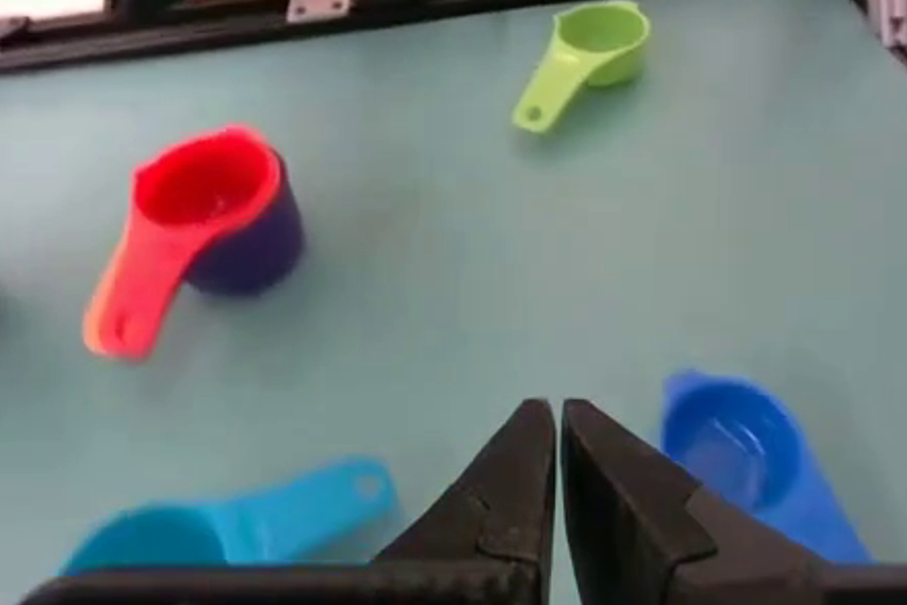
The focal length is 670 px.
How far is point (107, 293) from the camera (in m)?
0.319
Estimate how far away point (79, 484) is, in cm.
31.9
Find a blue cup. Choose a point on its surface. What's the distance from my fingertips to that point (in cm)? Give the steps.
Where the fingertips would meet: at (557, 428), depth ≈ 11.0 cm
Blue cup: at (264, 527), depth ≈ 25.8 cm
Ahead = object depth − fingertip depth = 25.8 − 11.0 = 14.8 cm
Right of the fingertips ≈ -10.0 cm
Down from the fingertips ≈ 6.5 cm
Straight-line distance = √(ahead² + right² + down²) = √(14.8² + (-10.0)² + 6.5²) = 19.0 cm
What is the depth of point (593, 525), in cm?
8.1
